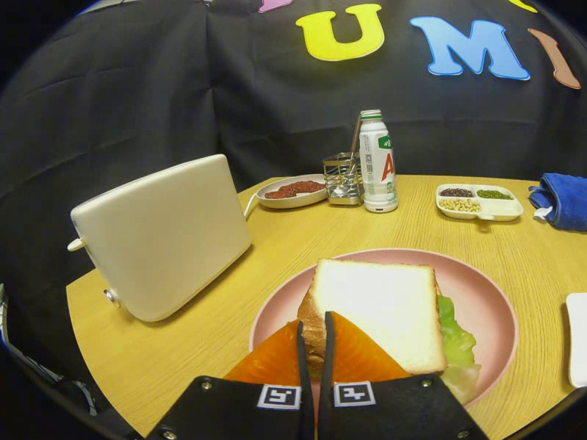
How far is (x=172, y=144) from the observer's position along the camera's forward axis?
84.6 centimetres

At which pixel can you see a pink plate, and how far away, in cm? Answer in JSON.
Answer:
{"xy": [488, 298], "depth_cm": 14.7}

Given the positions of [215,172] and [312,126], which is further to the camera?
[312,126]

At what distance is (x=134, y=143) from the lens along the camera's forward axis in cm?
72.2

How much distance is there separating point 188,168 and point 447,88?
71.2cm

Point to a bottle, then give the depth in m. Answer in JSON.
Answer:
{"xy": [377, 163], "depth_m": 0.377}

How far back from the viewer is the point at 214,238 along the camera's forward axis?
313 mm

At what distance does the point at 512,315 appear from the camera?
0.358ft

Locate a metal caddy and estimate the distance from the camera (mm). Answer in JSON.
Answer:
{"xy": [344, 180], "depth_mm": 462}

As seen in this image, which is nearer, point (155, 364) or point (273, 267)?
point (155, 364)

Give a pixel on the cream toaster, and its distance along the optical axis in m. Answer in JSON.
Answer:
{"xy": [164, 236], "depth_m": 0.247}

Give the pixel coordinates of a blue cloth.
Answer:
[577, 203]

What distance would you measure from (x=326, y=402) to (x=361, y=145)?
408 millimetres

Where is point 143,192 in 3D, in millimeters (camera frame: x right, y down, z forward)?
(-161, -34, 220)

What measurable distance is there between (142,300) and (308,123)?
30.41 inches

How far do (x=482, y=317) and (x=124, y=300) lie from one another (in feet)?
1.217

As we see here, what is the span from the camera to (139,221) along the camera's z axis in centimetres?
22.0

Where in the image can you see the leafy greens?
(456, 342)

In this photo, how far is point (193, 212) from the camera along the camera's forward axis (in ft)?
0.923

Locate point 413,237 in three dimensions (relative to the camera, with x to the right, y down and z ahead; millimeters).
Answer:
(170, 28, 313)

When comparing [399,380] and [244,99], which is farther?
[244,99]

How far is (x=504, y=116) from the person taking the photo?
0.422 meters

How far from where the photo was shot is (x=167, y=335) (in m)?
0.225
